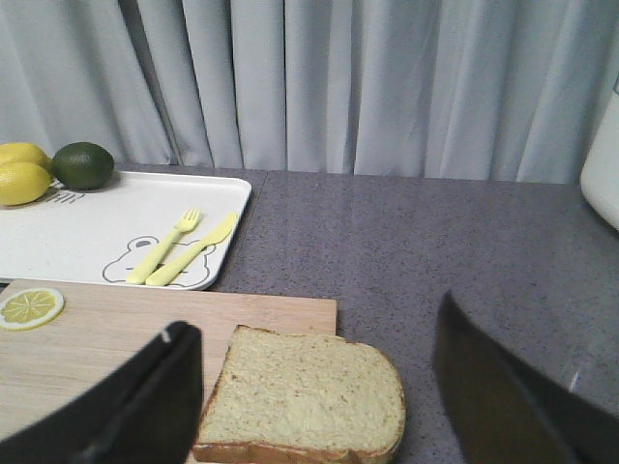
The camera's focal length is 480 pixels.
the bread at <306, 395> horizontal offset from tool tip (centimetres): left: 0.5
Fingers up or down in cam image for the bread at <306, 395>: down
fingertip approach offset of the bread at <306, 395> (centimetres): 18.5
